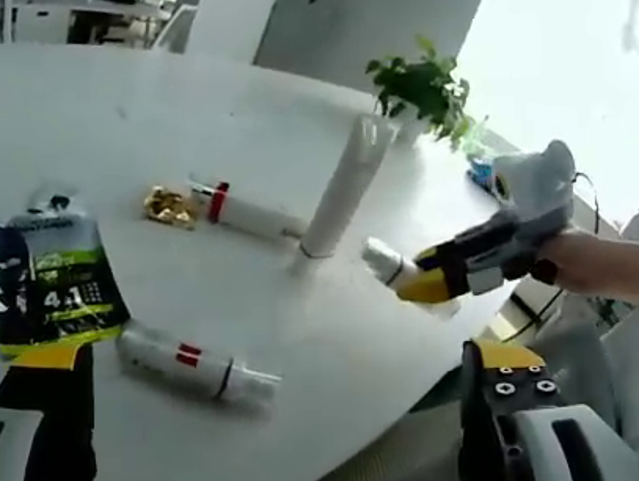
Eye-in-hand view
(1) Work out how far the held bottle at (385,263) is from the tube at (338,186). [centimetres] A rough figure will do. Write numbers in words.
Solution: eight centimetres
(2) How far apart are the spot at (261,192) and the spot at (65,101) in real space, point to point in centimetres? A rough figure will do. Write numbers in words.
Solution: forty-two centimetres
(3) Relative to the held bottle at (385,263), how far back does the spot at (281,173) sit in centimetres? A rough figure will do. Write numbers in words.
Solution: twenty-three centimetres
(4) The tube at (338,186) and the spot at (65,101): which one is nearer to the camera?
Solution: the tube at (338,186)
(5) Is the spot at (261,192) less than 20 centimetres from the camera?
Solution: no
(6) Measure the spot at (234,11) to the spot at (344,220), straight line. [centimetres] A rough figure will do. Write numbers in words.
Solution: two hundred ninety-three centimetres
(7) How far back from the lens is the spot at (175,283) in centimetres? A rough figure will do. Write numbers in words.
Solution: twenty-nine centimetres
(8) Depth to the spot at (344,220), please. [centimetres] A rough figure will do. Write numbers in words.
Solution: thirty-three centimetres
